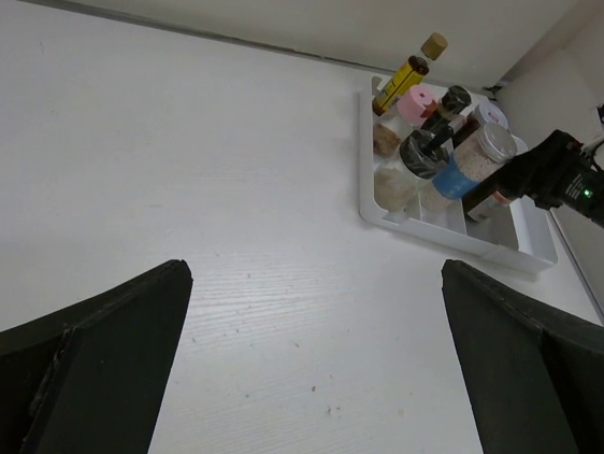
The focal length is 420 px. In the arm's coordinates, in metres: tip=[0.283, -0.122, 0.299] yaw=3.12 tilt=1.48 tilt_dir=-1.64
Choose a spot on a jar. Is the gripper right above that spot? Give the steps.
Jar: at (490, 146)
Spot straight below the gripper: (177, 403)
Gap right in the image ≈ 0.296 m
Gap up in the image ≈ 0.296 m
Image right, in the arm's axes = (cos(yaw), sin(yaw)) = (cos(3.12), sin(3.12)) = (-1.000, 0.022)
Image up, in the arm's axes = (-sin(yaw), cos(yaw)) = (-0.022, -1.000)
Move = gap right × image right + gap up × image up = 0.296 × (-1.000, 0.022) + 0.296 × (-0.022, -1.000) = (-0.303, -0.289) m
Goal = tip + move = (0.283, -0.122) + (-0.303, -0.289) = (-0.020, -0.411) m
Distance to move = √((-0.303)² + (-0.289)²) = 0.419 m
Lined up (within 0.02 m)? 0.419 ≥ 0.02, so no
